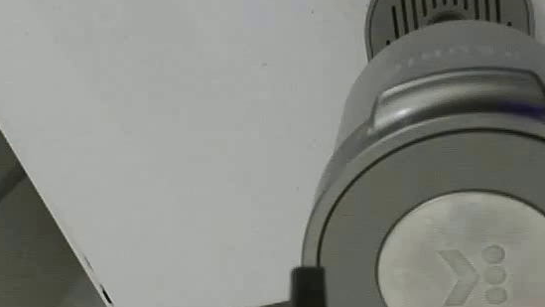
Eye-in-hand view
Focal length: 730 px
How far away from the viewer does the spot at pixel (200, 236) sit?
a: 64 cm b: 127 cm c: 90 cm
a
For the log: distance between the lid @ (471, 167) and the spot at pixel (200, 236)?
a: 96 cm b: 66 cm c: 45 cm d: 30 cm
c
Give me the direct distance from the spot at pixel (493, 76) to the spot at pixel (333, 69).
a: 31 cm b: 18 cm
a
Is the lid @ (471, 167) nearer to the camera than the spot at pixel (263, 234), or the other way round?
a: the lid @ (471, 167) b: the spot at pixel (263, 234)
a
If you stretched a string from the spot at pixel (474, 87) straight to the spot at pixel (263, 234), how long would it be?
a: 74 cm b: 41 cm
b
Next: depth of the spot at pixel (232, 115) minus depth of the spot at pixel (474, 87).
a: 128 cm b: 67 cm c: 18 cm d: 35 cm
d
What's the camera depth reading for the spot at pixel (54, 4)?
a: 99 cm b: 57 cm
b
I'd like the distance from the camera to the spot at pixel (493, 76).
a: 24 cm b: 11 cm
a
